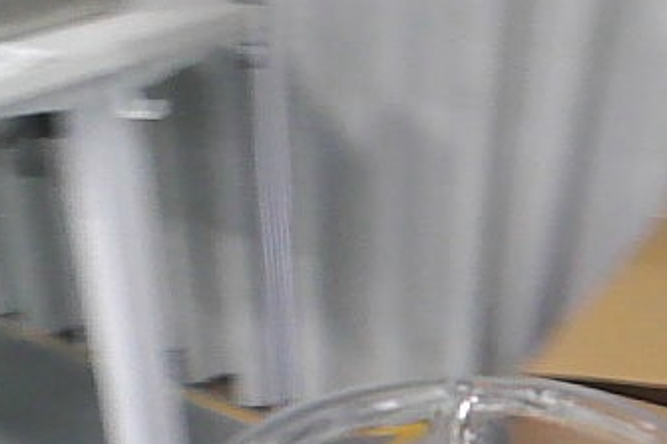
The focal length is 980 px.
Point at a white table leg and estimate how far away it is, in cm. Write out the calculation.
Location: (130, 277)
Edges: (86, 323), (160, 312)
Size in pixels = √((160 - 86)² + (323 - 312)²) = 75 px
Actual size ≈ 9.0 cm
Depth = focal length · actual size / size in pixels = 980 · 9.0 / 75 = 117.6 cm
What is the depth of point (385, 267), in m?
1.65
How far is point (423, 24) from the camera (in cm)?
139.5
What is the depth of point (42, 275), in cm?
202.7
